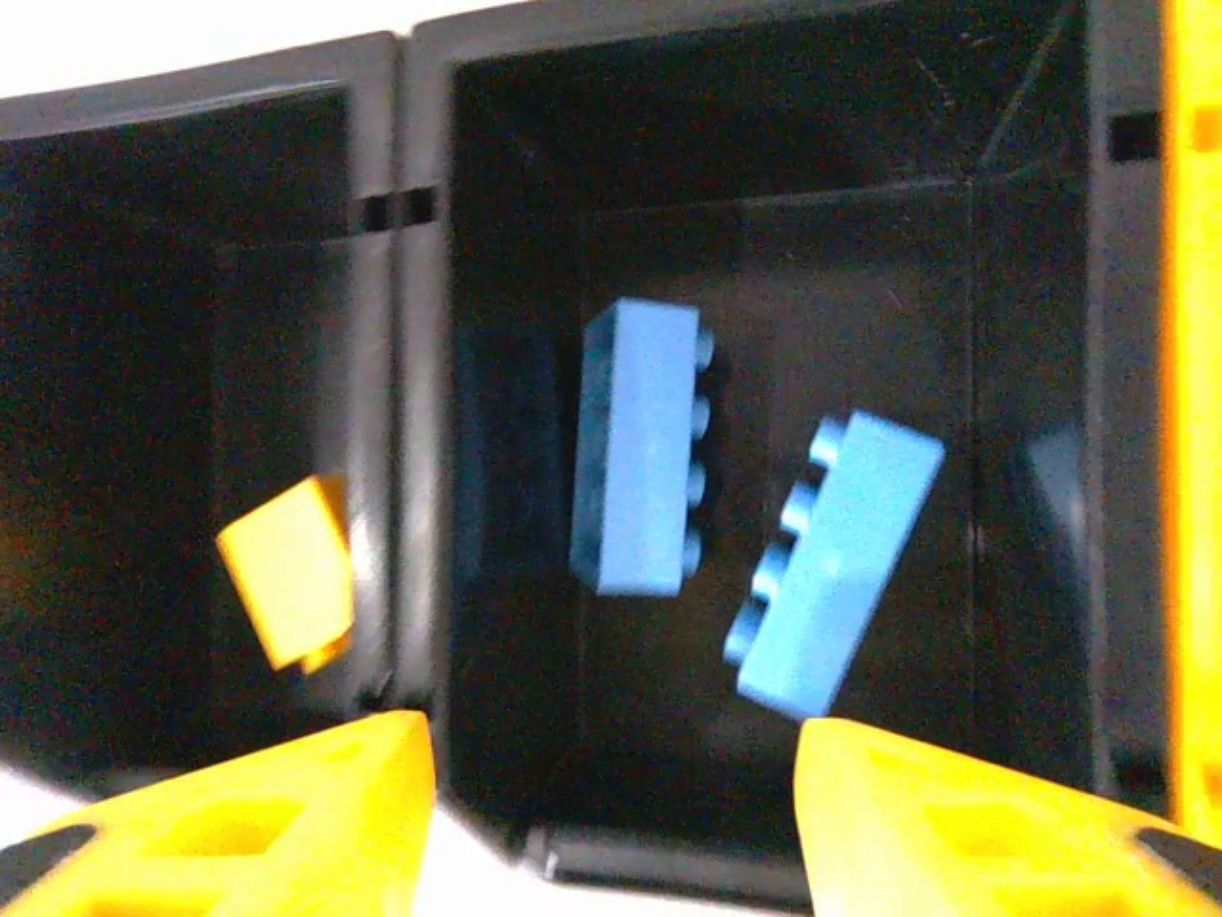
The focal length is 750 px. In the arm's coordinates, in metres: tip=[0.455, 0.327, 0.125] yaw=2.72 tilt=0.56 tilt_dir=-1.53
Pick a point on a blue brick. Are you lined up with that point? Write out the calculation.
Blue brick: pixel (816, 591)
Spot straight below the gripper: (727, 632)
Gap right in the image ≈ 0.023 m
Gap up in the image ≈ 0.014 m
Image right, in the arm's axes = (cos(yaw), sin(yaw)) = (cos(2.72), sin(2.72)) = (-0.912, 0.409)
Image up, in the arm's axes = (-sin(yaw), cos(yaw)) = (-0.409, -0.912)
Move = gap right × image right + gap up × image up = 0.023 × (-0.912, 0.409) + 0.014 × (-0.409, -0.912) = (-0.027, -0.003) m
Goal = tip + move = (0.455, 0.327) + (-0.027, -0.003) = (0.428, 0.324) m
Distance to move = √((-0.027)² + (-0.003)²) = 0.027 m
Lined up (within 0.02 m)? 0.027 ≥ 0.02, so no
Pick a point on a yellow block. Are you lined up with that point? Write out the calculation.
Yellow block: pixel (287, 549)
Spot straight below the gripper: (727, 632)
Gap right in the image ≈ -0.107 m
Gap up in the image ≈ 0.021 m
Image right, in the arm's axes = (cos(yaw), sin(yaw)) = (cos(2.72), sin(2.72)) = (-0.912, 0.409)
Image up, in the arm's axes = (-sin(yaw), cos(yaw)) = (-0.409, -0.912)
Move = gap right × image right + gap up × image up = -0.107 × (-0.912, 0.409) + 0.021 × (-0.409, -0.912) = (0.089, -0.063) m
Goal = tip + move = (0.455, 0.327) + (0.089, -0.063) = (0.544, 0.264) m
Distance to move = √(0.089² + (-0.063)²) = 0.109 m
Lined up (within 0.02 m)? 0.109 ≥ 0.02, so no
